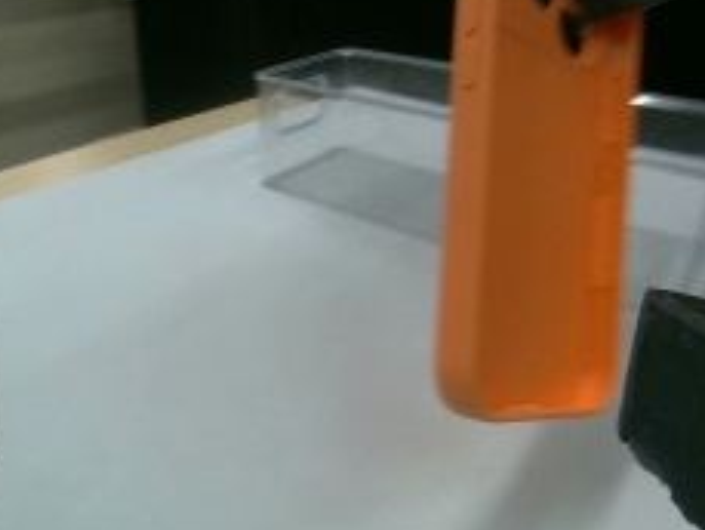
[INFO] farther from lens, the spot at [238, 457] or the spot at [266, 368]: spot at [266, 368]
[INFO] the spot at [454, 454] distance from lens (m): 0.244
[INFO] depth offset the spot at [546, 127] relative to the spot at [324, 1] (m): -1.126
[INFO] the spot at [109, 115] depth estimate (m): 1.747
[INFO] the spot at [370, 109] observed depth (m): 0.373
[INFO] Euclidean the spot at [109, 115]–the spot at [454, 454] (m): 1.724
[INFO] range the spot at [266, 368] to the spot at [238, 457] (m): 0.053
